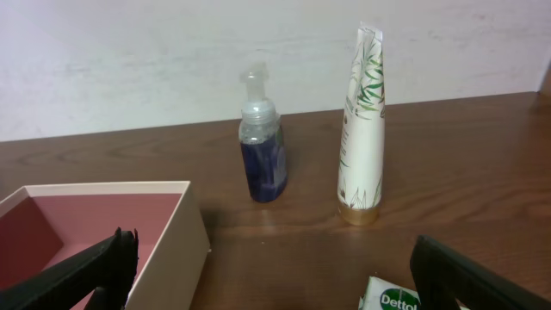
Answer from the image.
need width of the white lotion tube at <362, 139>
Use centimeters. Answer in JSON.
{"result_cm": 4.0}
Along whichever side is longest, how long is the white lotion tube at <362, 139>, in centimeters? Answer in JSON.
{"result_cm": 20.6}
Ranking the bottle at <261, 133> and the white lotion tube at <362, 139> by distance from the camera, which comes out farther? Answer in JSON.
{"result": "bottle"}
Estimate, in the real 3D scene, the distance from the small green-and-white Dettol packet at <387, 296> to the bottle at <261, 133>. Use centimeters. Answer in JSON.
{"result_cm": 20.2}
